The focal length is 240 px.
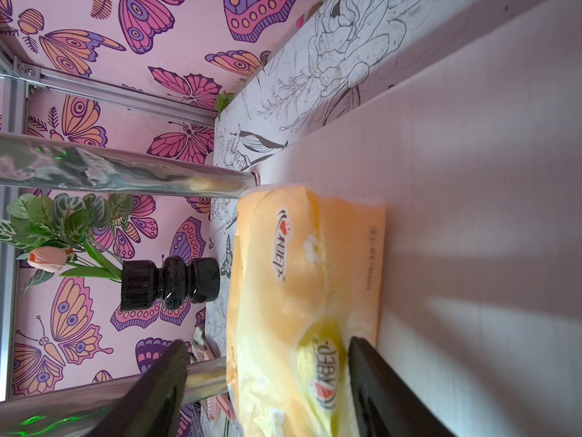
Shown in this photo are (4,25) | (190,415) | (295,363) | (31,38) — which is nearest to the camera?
(295,363)

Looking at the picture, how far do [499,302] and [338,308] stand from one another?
0.163 feet

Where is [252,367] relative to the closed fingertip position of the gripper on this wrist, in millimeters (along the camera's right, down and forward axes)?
(-11, 19, 25)

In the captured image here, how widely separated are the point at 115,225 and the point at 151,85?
0.313 metres

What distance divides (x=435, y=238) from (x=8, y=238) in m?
0.578

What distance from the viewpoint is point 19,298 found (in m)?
0.453

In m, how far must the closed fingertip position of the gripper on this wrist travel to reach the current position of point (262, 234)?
0.049

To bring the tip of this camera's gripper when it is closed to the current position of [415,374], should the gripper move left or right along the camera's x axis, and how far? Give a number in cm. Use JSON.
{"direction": "right", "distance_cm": 5.9}

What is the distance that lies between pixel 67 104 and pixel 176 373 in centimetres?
66.7

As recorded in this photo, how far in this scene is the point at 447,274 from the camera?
3.86 inches

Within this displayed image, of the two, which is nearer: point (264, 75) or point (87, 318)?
point (264, 75)

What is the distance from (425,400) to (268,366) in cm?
6.3

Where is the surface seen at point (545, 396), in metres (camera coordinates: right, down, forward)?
(0.071, 0.047, 0.077)

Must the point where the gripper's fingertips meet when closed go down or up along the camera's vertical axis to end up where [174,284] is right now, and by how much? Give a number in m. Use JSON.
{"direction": "down", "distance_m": 0.074}

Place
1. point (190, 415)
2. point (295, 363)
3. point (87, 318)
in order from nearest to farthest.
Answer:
point (295, 363) < point (87, 318) < point (190, 415)

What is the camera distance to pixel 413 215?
10.9cm

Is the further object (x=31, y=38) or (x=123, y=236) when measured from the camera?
(x=123, y=236)

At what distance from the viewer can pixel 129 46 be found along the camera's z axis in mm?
395

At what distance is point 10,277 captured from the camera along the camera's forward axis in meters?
0.426

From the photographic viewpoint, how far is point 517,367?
8.2 centimetres

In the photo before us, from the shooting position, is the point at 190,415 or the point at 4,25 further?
the point at 190,415

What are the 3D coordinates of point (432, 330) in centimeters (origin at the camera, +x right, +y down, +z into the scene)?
(5.4, 4.0, 10.1)

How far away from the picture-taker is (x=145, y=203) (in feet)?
1.898

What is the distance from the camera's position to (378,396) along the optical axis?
0.076 m

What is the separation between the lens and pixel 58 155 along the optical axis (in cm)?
15.2

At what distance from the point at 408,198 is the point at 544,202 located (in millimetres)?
40

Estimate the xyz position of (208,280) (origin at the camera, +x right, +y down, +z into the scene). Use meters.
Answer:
(-0.177, 0.123, 0.506)
